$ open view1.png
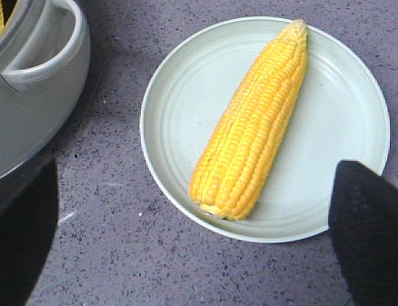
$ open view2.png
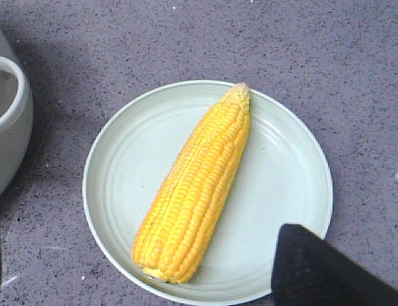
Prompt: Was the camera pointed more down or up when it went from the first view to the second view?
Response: up

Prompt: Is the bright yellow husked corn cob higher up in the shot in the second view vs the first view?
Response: no

